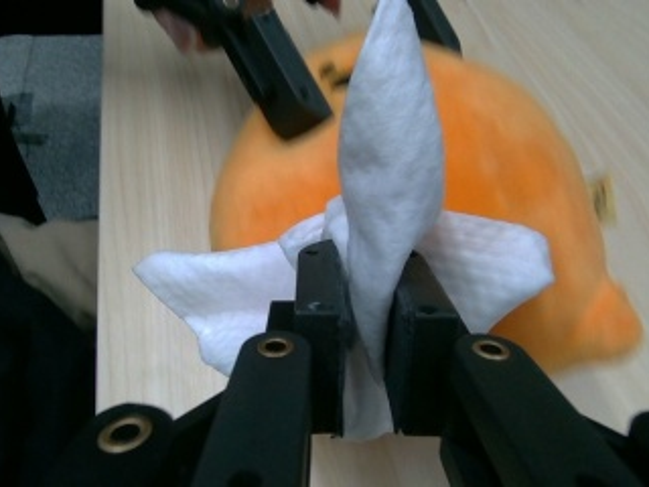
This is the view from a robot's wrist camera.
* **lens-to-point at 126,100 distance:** 27 centimetres
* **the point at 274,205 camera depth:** 13 centimetres
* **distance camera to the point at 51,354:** 22 centimetres
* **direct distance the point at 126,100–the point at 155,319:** 15 centimetres
